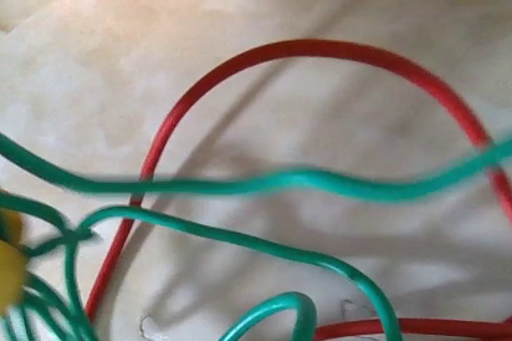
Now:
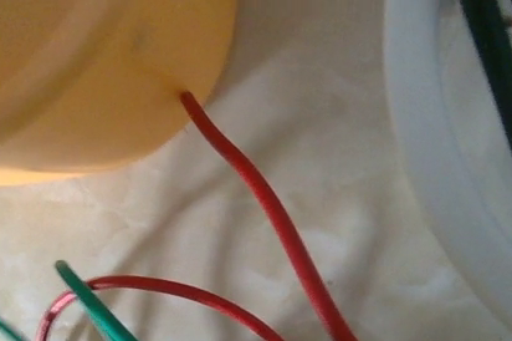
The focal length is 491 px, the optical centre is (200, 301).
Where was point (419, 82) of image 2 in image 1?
out of view
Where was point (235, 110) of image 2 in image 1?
out of view
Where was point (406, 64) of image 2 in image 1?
out of view
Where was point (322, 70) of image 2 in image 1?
out of view
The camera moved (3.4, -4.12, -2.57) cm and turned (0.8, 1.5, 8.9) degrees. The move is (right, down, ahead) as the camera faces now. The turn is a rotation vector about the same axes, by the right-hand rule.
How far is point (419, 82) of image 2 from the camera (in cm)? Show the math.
Match in image 1: out of view, so can't triangulate
Estimated depth ≈ 5.5 cm
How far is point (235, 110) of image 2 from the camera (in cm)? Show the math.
Match in image 1: out of view, so can't triangulate
Estimated depth ≈ 13.0 cm
